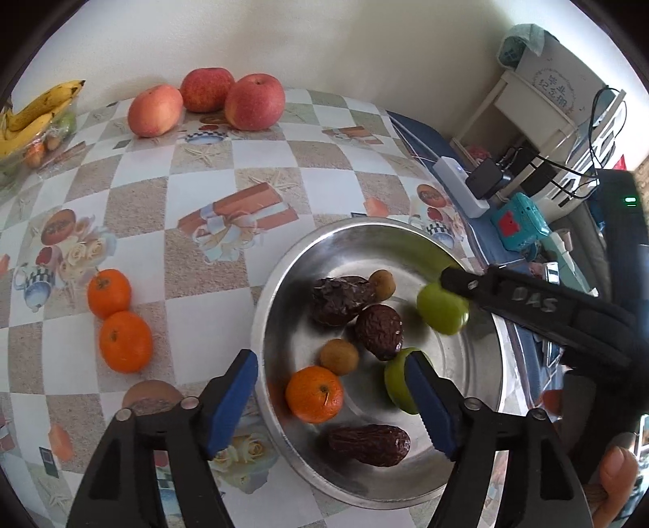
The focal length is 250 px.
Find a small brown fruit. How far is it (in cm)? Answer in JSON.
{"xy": [339, 356], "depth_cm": 16.1}
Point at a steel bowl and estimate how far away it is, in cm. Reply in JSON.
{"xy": [357, 246], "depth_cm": 21.5}
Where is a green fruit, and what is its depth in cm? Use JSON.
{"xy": [445, 310], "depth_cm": 19.1}
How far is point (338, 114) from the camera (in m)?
0.345
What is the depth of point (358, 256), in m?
0.220
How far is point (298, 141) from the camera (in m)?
0.274
